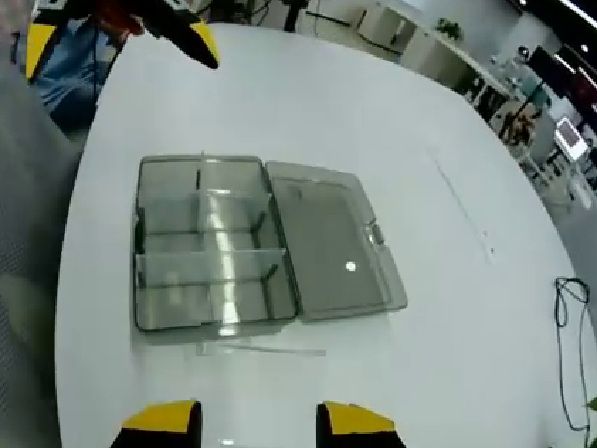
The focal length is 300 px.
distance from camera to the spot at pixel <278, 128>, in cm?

In camera coordinates, the spot at pixel <278, 128> has a depth of 41 cm.

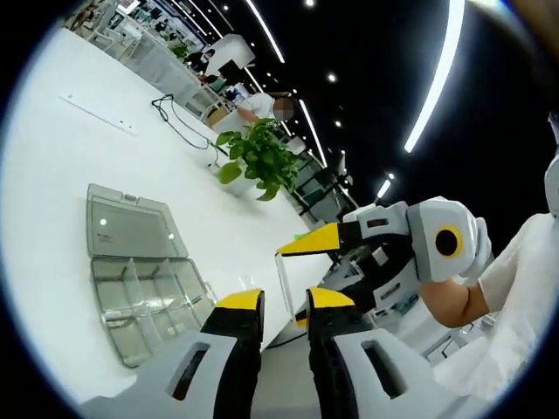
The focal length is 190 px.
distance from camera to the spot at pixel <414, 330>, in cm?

In camera coordinates, the spot at pixel <414, 330> has a depth of 141 cm.

